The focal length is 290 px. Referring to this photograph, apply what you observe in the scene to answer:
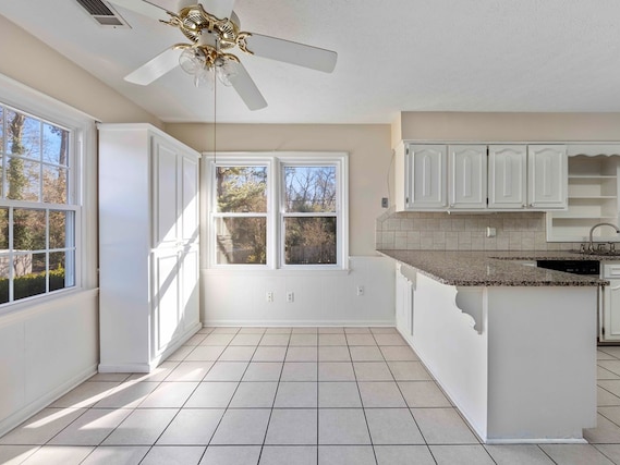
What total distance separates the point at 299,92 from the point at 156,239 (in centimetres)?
183

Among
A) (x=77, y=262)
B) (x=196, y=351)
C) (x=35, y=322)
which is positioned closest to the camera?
(x=35, y=322)

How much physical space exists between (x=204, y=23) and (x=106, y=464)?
2.24 metres

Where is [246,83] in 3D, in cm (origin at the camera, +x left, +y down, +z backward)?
(38, -91, -181)

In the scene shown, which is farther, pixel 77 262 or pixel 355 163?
pixel 355 163

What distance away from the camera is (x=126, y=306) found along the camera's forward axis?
2.51m

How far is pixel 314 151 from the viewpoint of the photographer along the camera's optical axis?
3.51 m

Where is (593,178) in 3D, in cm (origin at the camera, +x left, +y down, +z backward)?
(-334, -64, -334)

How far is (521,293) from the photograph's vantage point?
1.56m

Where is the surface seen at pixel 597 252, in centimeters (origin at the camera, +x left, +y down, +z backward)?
(-310, 21, -305)

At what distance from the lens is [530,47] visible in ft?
6.50

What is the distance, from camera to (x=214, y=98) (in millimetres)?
2873

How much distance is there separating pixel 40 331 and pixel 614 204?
5503mm

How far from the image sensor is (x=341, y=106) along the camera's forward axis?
118 inches

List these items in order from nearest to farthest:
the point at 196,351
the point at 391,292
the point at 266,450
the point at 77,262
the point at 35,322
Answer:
1. the point at 266,450
2. the point at 35,322
3. the point at 77,262
4. the point at 196,351
5. the point at 391,292

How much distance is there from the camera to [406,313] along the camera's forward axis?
300cm

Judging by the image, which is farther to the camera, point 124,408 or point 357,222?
point 357,222

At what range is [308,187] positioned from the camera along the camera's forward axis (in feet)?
11.9

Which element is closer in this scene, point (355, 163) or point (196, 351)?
point (196, 351)

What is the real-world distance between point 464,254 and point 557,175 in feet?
4.29

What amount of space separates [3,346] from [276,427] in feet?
5.47

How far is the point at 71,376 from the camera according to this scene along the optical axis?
227 centimetres

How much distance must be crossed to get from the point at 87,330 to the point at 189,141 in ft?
7.36
